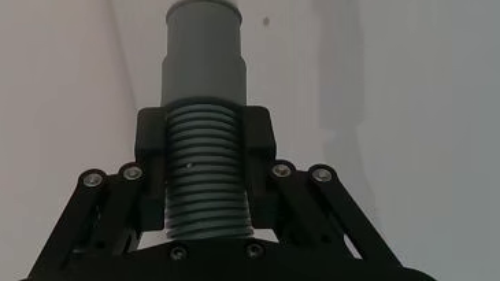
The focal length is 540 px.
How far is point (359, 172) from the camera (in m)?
0.252
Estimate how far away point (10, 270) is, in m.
0.360
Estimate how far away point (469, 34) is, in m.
0.224
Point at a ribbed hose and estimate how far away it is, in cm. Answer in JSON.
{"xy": [206, 196], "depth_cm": 15.2}
